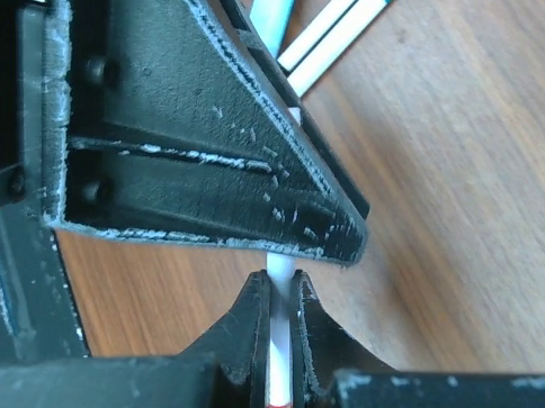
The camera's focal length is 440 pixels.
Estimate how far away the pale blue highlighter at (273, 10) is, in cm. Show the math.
Actual size ≈ 2.5 cm
Edge pixels: (251, 4), (290, 15)
Size in pixels = √((290 − 251)² + (15 − 4)²) = 41 px
Depth = focal length × actual size / size in pixels = 440 × 2.5 / 41 = 26.8 cm
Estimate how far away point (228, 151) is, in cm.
11.0
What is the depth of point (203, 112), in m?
0.11
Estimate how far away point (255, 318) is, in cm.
10.2
